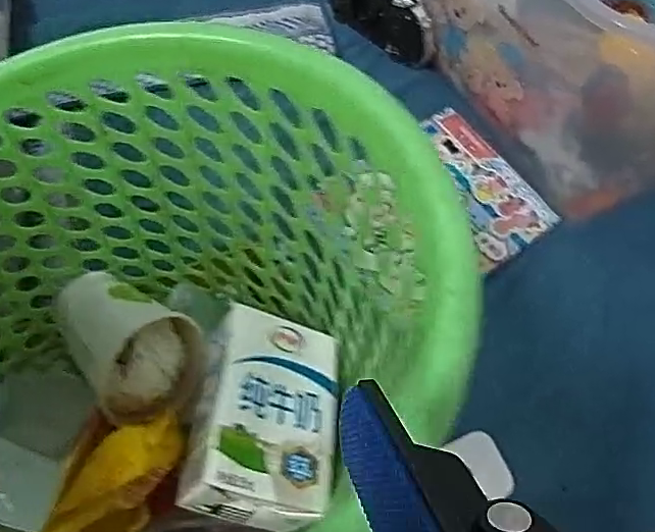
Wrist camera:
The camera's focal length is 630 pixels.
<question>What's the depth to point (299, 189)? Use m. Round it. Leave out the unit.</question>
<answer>0.31</answer>
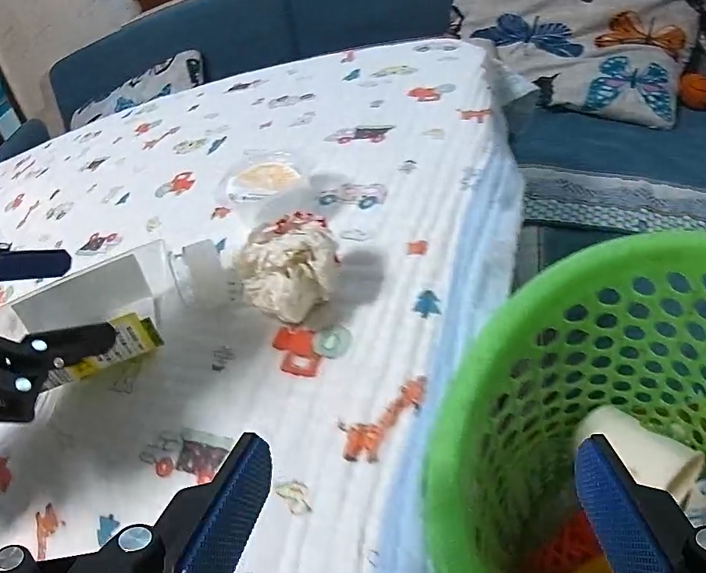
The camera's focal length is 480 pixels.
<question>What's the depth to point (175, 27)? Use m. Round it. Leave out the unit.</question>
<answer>1.28</answer>
